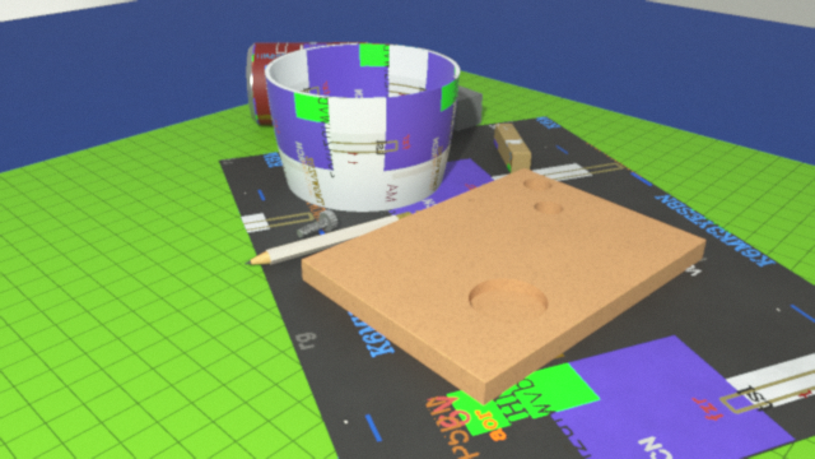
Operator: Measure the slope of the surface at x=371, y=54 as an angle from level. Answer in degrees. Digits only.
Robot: 88
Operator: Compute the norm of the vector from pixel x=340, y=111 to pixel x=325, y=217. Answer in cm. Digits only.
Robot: 7
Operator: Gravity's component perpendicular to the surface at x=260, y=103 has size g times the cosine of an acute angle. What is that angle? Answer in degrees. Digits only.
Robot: 80
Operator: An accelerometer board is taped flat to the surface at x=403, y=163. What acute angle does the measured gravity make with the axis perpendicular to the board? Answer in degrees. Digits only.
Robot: 82
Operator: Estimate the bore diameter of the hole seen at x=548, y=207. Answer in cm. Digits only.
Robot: 2
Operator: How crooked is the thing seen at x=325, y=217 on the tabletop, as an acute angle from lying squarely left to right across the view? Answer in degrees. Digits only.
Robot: 47
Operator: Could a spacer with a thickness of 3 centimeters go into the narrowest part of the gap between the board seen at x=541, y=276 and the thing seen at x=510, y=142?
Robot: no
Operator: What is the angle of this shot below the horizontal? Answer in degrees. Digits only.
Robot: 29
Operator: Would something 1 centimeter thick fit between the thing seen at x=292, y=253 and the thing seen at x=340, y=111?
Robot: yes
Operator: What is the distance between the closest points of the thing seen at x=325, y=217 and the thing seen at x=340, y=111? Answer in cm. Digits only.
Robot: 2
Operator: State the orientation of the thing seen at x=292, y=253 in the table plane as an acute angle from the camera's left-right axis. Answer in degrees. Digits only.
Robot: 32
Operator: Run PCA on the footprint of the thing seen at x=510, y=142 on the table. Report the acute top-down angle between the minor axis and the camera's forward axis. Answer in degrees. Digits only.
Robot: 84
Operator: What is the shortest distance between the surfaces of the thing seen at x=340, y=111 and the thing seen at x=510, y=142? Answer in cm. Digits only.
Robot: 5
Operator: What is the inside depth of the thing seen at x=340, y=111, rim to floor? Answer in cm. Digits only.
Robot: 8
